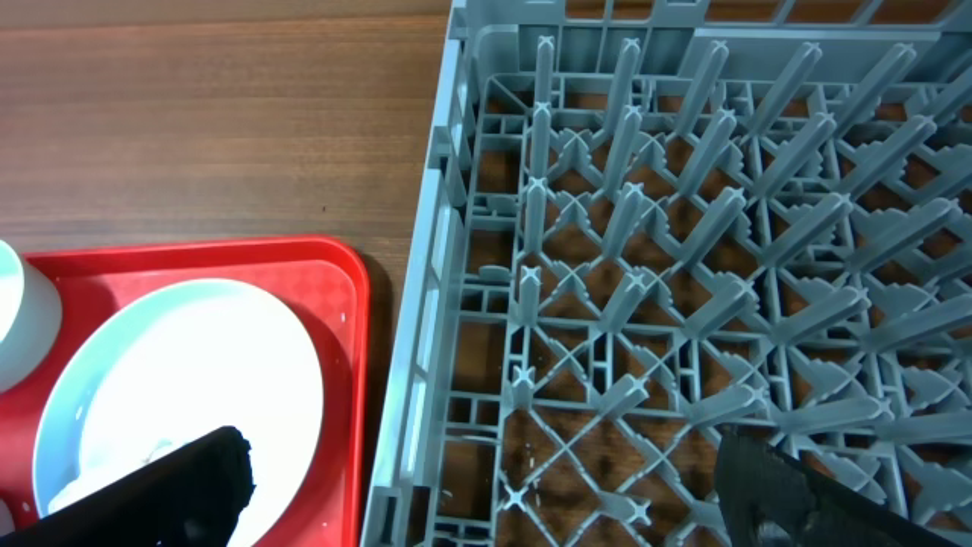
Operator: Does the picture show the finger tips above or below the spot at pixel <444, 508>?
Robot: Above.
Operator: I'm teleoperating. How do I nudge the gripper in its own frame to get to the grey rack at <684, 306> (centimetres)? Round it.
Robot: 13 centimetres right, then 8 centimetres down, then 21 centimetres forward.
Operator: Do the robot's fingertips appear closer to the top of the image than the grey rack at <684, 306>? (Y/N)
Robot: N.
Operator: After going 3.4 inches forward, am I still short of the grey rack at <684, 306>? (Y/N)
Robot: Y.
